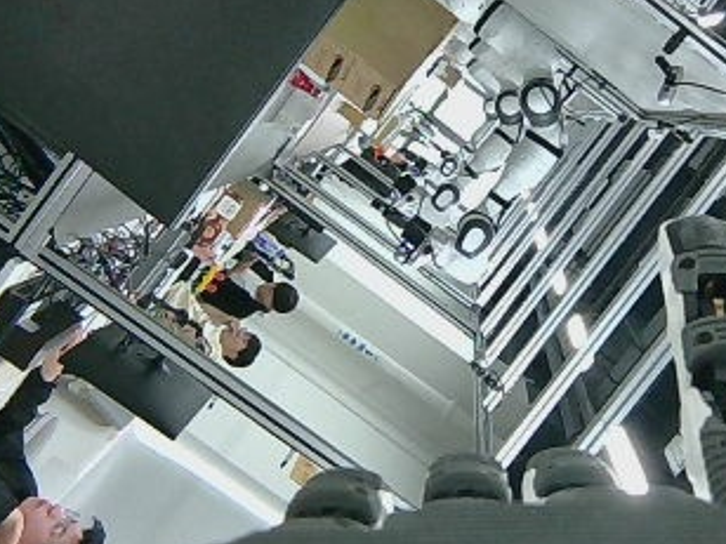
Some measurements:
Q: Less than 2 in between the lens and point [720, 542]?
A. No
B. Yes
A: A. No
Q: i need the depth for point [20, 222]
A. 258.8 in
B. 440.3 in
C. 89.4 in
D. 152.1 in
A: C. 89.4 in
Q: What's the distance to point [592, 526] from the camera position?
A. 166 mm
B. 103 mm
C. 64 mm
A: B. 103 mm
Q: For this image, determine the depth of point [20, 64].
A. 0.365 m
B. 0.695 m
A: B. 0.695 m
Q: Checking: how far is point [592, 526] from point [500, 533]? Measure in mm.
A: 9 mm
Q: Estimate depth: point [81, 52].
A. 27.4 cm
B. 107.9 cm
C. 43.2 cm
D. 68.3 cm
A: D. 68.3 cm
